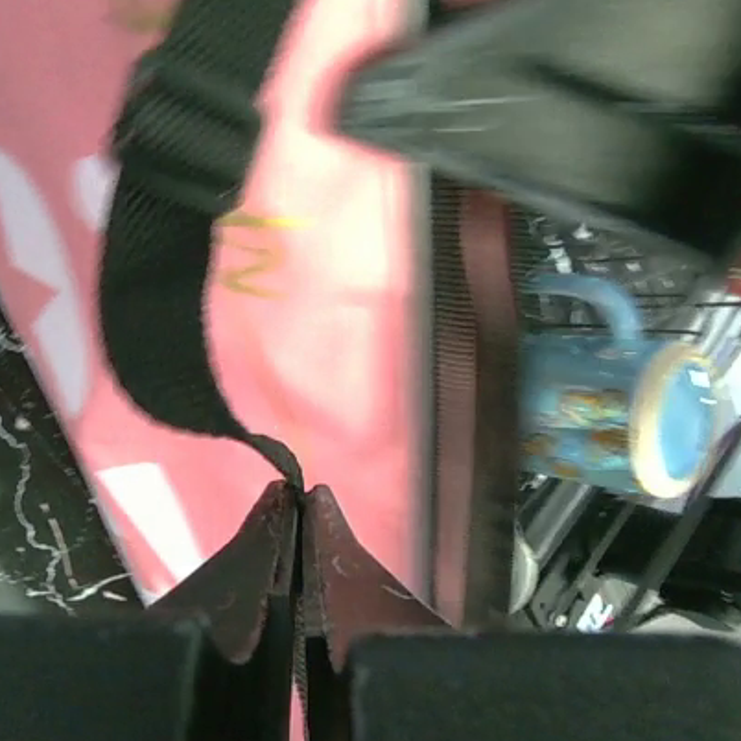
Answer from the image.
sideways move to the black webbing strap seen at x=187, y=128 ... 0.8 in to the left
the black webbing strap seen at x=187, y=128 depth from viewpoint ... 5.4 in
